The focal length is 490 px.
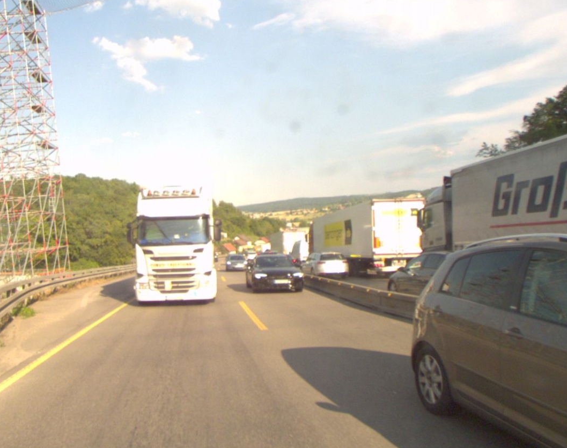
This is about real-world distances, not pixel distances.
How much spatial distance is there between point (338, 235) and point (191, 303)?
17096 millimetres

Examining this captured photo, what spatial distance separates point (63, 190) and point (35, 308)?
15.3 m

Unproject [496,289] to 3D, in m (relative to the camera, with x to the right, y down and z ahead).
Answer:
(1.52, 0.50, 3.98)

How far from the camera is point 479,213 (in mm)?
16304

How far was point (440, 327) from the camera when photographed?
176 inches

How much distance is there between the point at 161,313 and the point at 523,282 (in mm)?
10852

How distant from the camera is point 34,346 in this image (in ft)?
27.9

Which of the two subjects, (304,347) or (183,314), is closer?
(304,347)

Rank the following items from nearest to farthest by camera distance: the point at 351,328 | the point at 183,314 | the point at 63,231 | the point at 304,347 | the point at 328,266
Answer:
the point at 304,347 < the point at 351,328 < the point at 183,314 < the point at 328,266 < the point at 63,231

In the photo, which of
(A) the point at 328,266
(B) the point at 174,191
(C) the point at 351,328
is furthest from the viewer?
(A) the point at 328,266

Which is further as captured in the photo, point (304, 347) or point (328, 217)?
point (328, 217)

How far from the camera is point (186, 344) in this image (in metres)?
8.87

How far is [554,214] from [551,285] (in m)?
9.28

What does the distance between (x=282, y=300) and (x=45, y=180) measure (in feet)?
58.5

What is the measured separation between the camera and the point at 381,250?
2526 cm

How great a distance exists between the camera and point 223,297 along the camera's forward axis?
58.6ft

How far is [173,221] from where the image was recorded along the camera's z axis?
551 inches

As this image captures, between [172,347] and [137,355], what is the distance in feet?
2.70

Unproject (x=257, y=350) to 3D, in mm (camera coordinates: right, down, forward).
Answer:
(-493, 2144, 8218)

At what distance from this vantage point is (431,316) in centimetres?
468

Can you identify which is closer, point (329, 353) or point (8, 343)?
point (329, 353)

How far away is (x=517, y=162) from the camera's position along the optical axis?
14.6m

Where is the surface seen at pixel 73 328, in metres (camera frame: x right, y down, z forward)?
(-4.96, 2.43, 10.61)
